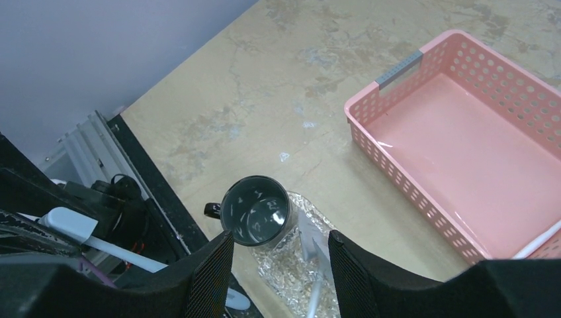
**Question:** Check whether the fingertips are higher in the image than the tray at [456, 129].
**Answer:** No.

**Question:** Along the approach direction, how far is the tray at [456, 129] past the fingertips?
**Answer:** Roughly 26.7 cm.

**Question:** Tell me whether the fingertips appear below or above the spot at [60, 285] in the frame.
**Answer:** Above.

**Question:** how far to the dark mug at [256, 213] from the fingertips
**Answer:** Roughly 29.8 cm.

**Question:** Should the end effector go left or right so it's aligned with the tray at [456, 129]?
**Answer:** Right.

